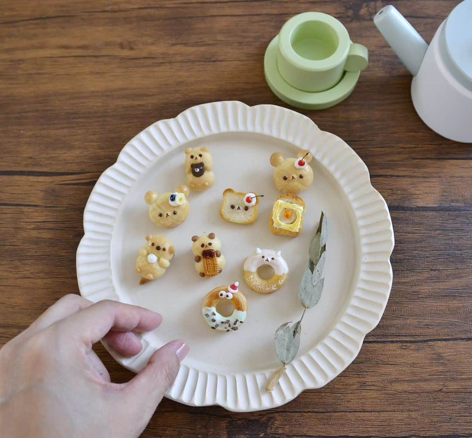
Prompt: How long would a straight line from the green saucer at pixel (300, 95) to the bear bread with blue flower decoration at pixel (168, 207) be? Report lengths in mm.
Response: 129 mm

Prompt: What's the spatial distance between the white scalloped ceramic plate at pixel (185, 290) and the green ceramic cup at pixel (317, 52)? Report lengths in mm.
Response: 200 mm

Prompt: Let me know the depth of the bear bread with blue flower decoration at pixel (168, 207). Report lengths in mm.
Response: 471 mm

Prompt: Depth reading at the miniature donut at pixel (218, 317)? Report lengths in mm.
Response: 450 mm

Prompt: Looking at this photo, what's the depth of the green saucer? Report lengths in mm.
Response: 502 mm

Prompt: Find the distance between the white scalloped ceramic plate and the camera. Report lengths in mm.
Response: 468 mm

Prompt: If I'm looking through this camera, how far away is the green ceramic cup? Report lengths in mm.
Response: 505 mm

